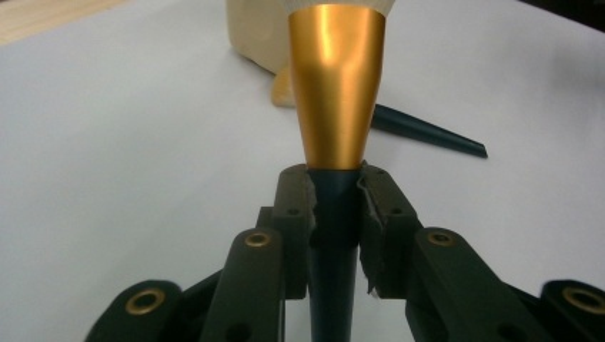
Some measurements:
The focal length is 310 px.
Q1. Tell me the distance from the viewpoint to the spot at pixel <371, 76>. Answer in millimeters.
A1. Approximately 79 millimeters.

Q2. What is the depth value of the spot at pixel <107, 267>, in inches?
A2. Around 6.0 inches.

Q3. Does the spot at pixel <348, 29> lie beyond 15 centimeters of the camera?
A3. no

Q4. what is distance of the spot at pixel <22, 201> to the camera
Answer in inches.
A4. Roughly 6.5 inches.

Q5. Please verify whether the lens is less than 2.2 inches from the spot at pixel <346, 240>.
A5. no

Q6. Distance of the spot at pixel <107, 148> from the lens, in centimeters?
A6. Roughly 19.2 centimeters from the viewpoint.

